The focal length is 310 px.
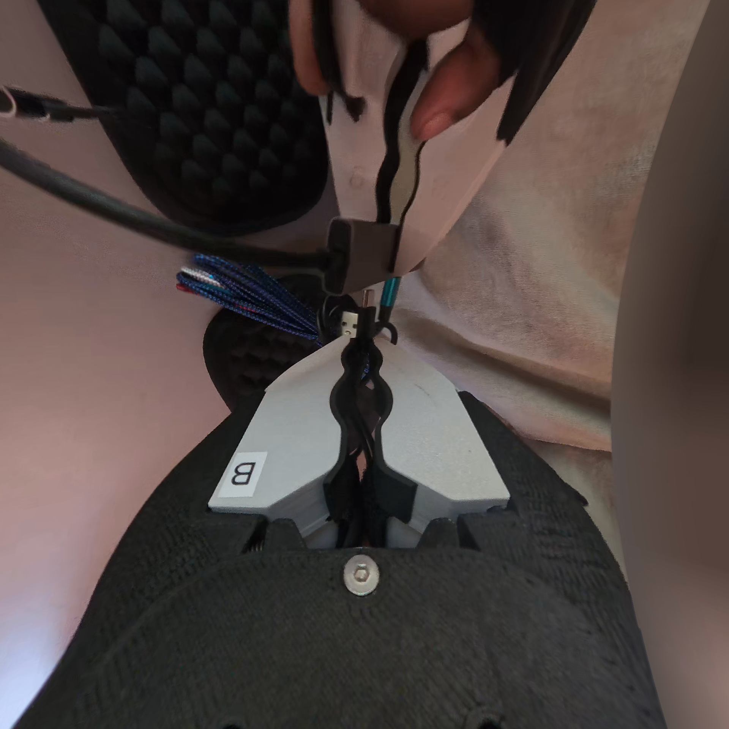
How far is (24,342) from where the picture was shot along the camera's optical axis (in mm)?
171

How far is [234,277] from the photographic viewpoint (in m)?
0.167

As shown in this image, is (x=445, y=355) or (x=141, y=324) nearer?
(x=141, y=324)

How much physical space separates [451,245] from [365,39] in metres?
0.164

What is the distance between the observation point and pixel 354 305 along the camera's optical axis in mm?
150

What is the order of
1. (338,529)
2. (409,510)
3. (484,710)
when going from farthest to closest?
1. (338,529)
2. (409,510)
3. (484,710)

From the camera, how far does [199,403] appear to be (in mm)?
234

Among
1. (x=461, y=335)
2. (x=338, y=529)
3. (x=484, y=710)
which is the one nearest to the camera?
(x=484, y=710)

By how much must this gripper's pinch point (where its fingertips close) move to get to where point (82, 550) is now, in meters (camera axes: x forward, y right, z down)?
(0.073, -0.199, 0.142)

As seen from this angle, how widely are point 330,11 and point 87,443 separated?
0.255 metres

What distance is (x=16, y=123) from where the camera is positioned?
147 millimetres

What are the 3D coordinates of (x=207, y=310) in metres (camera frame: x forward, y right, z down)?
(0.218, -0.112, -0.039)

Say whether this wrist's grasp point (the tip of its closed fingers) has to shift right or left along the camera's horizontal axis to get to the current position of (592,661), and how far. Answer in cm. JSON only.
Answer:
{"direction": "right", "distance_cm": 3.1}

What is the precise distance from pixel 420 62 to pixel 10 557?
34.5 centimetres

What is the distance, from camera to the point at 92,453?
0.204 m

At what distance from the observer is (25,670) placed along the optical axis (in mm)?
217

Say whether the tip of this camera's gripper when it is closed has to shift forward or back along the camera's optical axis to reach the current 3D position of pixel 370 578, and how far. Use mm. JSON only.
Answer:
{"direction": "back", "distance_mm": 93}

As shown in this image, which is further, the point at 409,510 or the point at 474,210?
the point at 474,210

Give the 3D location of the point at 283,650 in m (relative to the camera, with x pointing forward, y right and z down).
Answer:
(0.042, -0.011, 0.039)

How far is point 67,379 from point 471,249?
0.279 meters

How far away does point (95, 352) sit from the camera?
0.190 metres

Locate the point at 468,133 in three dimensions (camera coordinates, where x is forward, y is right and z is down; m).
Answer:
(0.100, 0.034, -0.076)

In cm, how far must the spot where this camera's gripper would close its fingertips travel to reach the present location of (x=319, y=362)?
3.9

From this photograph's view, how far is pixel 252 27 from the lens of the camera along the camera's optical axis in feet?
0.569

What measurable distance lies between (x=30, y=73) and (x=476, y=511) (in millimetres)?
262

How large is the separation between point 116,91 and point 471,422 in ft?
0.733

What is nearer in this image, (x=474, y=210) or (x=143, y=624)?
(x=143, y=624)
